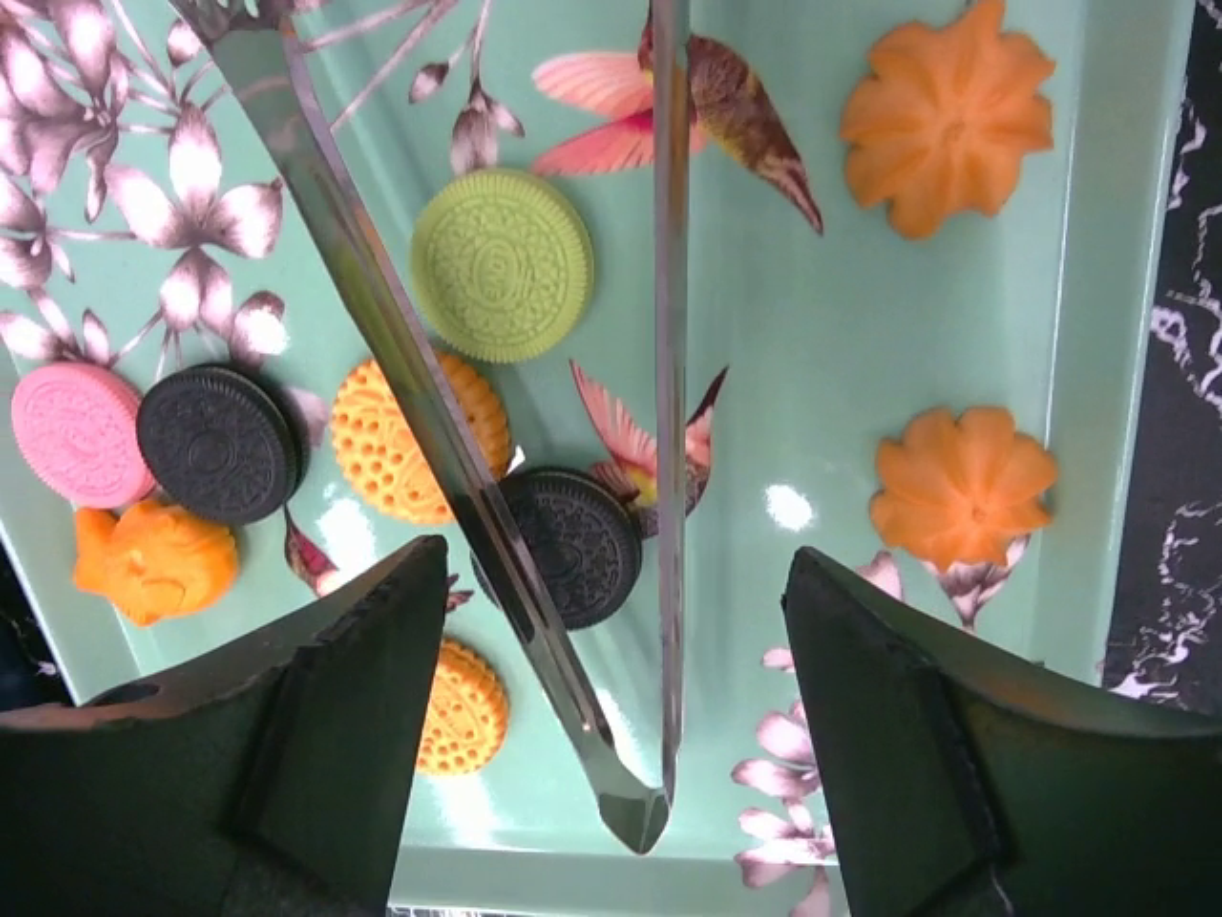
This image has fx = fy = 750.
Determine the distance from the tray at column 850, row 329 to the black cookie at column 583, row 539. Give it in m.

About 0.084 m.

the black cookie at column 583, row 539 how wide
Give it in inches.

About 1.1 in.

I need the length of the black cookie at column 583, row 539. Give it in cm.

About 4.2 cm.

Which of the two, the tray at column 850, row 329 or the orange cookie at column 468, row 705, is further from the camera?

The orange cookie.

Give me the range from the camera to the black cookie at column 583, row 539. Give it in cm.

About 19.3 cm.

